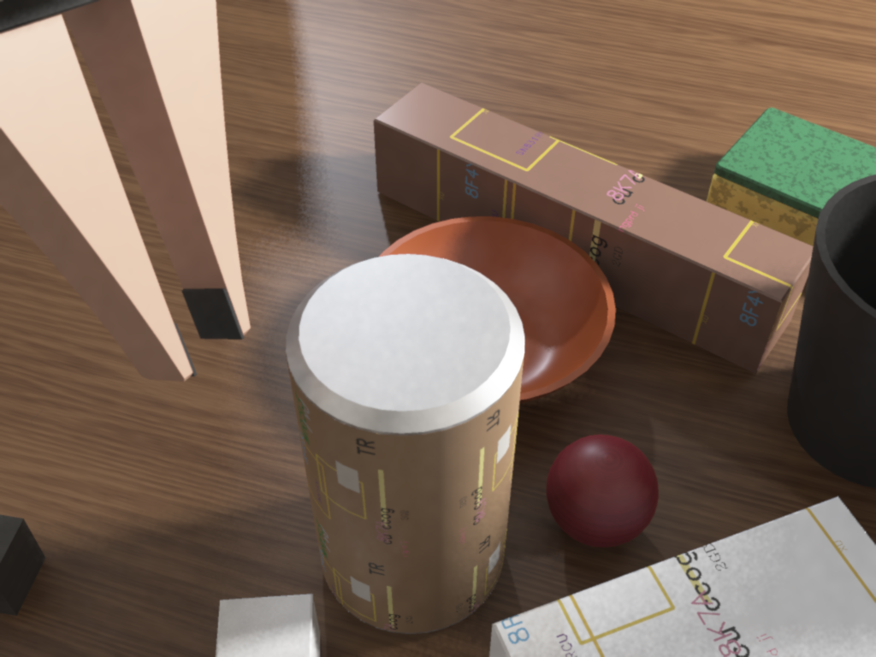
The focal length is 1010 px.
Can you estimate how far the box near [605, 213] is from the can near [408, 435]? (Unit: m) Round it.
0.20
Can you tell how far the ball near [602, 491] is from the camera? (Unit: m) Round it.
0.34
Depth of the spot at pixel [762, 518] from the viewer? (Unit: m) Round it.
0.38
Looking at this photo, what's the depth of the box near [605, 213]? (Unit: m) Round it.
0.43
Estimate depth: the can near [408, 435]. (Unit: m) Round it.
0.26
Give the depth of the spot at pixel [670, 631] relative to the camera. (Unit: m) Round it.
0.29
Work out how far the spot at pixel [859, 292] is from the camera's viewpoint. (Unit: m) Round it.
0.40
